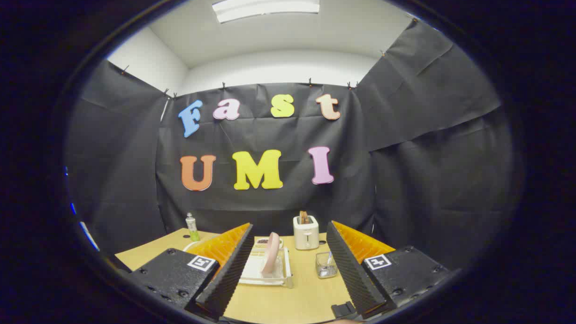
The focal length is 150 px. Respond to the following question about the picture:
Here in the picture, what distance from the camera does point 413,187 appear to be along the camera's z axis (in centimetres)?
62.1

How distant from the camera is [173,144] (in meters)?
0.99

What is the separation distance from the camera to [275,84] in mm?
1179

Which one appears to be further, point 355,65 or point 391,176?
point 355,65

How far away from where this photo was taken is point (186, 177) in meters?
0.97

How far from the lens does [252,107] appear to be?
3.671 ft

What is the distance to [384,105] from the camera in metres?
0.83

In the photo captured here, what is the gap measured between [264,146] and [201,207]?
714 mm

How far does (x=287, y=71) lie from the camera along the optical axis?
52.61 inches

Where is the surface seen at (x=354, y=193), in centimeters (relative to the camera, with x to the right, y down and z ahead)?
(50.2, 27.3, 103.7)

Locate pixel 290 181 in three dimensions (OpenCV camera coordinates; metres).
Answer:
(0.014, 0.153, 1.043)

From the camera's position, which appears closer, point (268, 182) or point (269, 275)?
point (269, 275)

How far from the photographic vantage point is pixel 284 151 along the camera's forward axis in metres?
1.08

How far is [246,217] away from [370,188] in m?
0.96

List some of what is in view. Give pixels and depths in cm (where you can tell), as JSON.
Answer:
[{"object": "pink plate", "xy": [271, 253]}, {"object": "clear dish rack", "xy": [256, 273]}, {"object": "white toaster", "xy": [306, 232], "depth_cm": 67.2}, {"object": "small green-and-white bottle", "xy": [192, 227], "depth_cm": 67.8}, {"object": "small wire basket", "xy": [326, 265]}]

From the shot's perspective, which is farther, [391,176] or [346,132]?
[346,132]

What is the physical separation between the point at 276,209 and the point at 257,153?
1.541 ft

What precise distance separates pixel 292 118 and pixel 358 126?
1.787 feet
